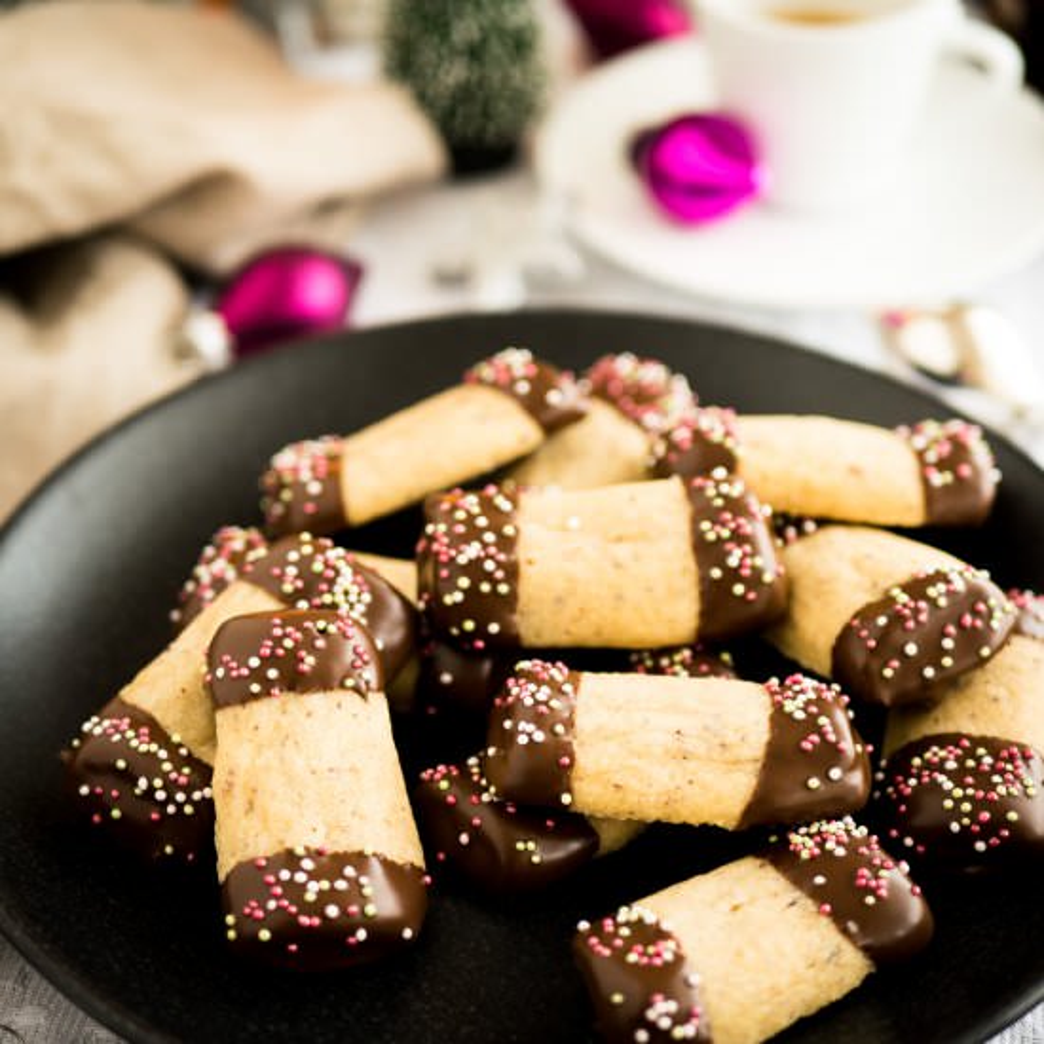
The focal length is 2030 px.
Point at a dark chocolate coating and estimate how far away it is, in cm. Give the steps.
Position in the image: (321, 908)
Edge pixels: (224, 910), (426, 904)
Span in pixels = sqrt((426 - 224)**2 + (910 - 904)**2) = 202 px
Real span ~ 2.9 cm
Distance = focal length * real span / span in pixels = 2030 * 2.9 / 202 = 29.1 cm
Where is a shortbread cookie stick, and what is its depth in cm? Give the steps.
Position in the image: (676, 748)
Edge pixels: (490, 733), (866, 760)
Span in pixels = sqrt((866 - 490)**2 + (760 - 733)**2) = 377 px
Real span ~ 5.5 cm
Distance = focal length * real span / span in pixels = 2030 * 5.5 / 377 = 29.6 cm
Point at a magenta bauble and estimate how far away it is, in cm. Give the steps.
Position in the image: (287, 297)
Edge pixels: (223, 319), (361, 272)
Span in pixels = sqrt((361 - 223)**2 + (319 - 272)**2) = 146 px
Real span ~ 3.1 cm
Distance = focal length * real span / span in pixels = 2030 * 3.1 / 146 = 43.1 cm
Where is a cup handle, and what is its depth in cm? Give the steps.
Position in the image: (988, 54)
Edge pixels: (955, 25), (1022, 80)
Span in pixels = sqrt((1022 - 955)**2 + (80 - 25)**2) = 87 px
Real span ~ 1.9 cm
Distance = focal length * real span / span in pixels = 2030 * 1.9 / 87 = 44.3 cm
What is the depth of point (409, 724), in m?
0.328
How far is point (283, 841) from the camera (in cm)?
29.2
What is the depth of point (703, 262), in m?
0.431
